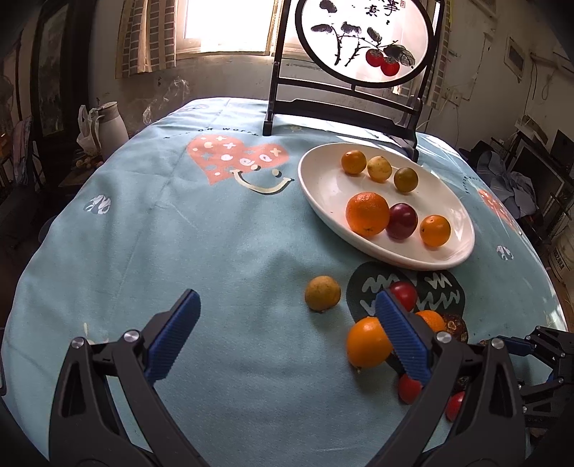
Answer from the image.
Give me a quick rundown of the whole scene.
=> A table with a light blue patterned cloth holds a white oval dish of round fruit-like items, with more of them loose on the cloth near the black gripper. Behind the dish is a dark frame with a round panel showing cherries and leaves. The background is a cluttered room with a bright window.
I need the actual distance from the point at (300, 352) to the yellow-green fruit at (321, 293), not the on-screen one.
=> Best guess: 0.046 m.
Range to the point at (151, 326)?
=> 0.072 m, roughly.
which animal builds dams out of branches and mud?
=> A beaver
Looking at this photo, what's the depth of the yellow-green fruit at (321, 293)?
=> That's 0.155 m.
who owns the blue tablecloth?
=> Can't tell who owns it from a photo.
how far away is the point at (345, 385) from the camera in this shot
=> The point at (345, 385) sits about 0.122 m away.
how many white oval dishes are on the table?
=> Just one
